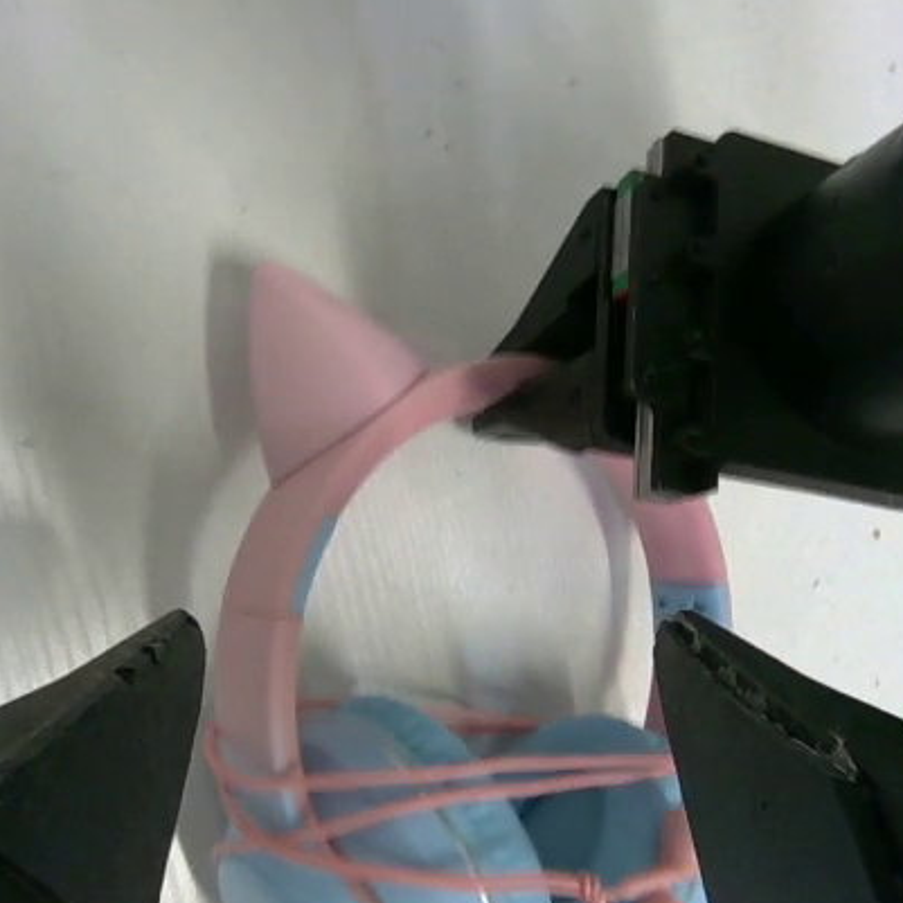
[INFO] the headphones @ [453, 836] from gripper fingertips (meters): 0.057
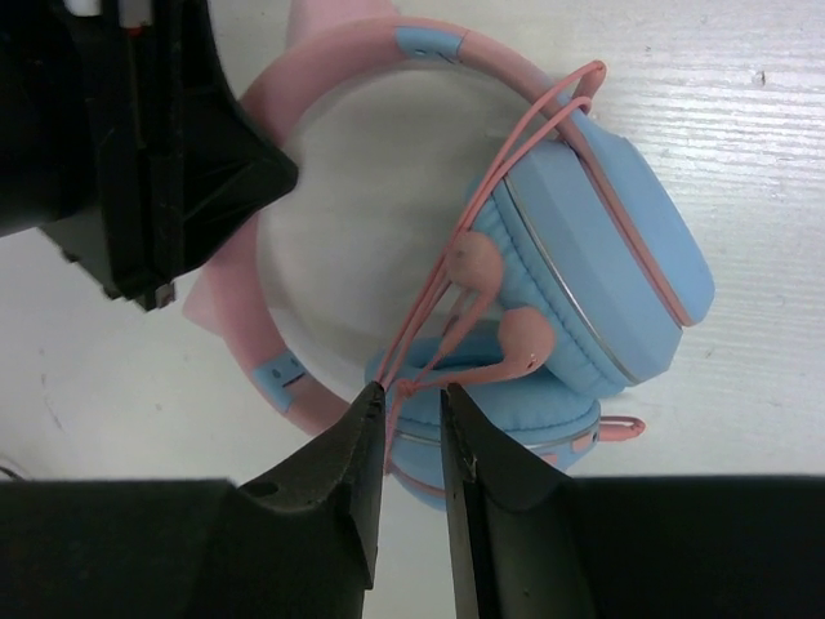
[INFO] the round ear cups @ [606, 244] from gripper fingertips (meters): 0.071
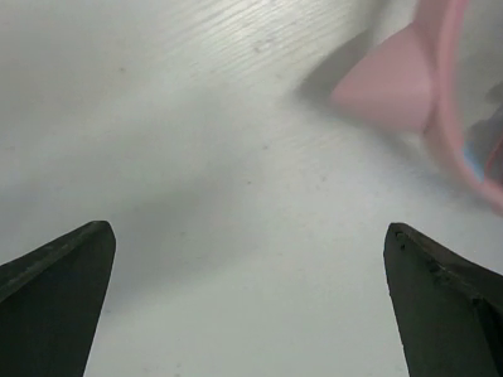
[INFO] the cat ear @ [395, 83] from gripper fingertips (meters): 0.103
